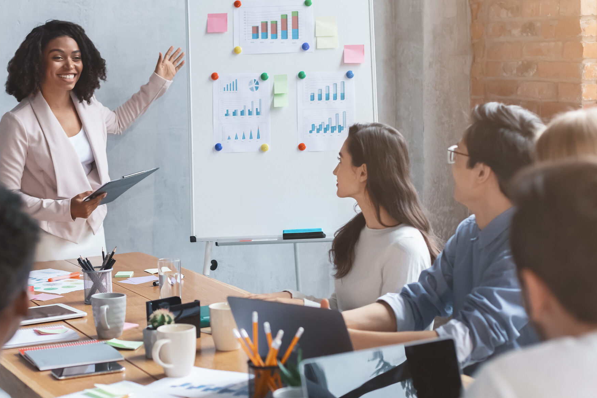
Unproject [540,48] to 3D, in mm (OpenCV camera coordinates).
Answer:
(1034, -644, 3320)

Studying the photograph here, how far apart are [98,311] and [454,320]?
832mm

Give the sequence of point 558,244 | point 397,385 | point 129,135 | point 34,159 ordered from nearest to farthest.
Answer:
point 558,244 → point 397,385 → point 34,159 → point 129,135

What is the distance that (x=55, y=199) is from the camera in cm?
300

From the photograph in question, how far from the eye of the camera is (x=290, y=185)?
3.24 m

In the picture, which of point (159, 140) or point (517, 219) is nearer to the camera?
point (517, 219)

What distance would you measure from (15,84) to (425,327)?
1.98m

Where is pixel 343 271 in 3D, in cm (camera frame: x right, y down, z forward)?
(14, 22, 232)

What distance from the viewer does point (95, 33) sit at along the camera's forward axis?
3489 millimetres

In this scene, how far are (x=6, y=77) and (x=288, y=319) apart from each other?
96.0 inches

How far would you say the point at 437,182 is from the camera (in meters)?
3.87

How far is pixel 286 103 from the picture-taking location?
3.23m

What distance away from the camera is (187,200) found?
12.3ft

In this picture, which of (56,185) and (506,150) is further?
(56,185)

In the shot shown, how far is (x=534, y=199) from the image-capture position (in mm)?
787

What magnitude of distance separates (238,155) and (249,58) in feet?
1.35

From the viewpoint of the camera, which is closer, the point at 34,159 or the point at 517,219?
the point at 517,219

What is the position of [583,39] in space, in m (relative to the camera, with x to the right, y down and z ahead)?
(1.15, -0.65, 3.16)

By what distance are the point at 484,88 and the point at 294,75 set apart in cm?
102

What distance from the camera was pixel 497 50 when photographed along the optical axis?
3.58 meters

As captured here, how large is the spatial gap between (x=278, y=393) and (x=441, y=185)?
9.21 ft

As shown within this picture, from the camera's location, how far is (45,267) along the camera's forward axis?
2.64 meters

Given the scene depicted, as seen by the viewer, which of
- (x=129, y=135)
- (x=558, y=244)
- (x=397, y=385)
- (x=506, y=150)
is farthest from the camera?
(x=129, y=135)
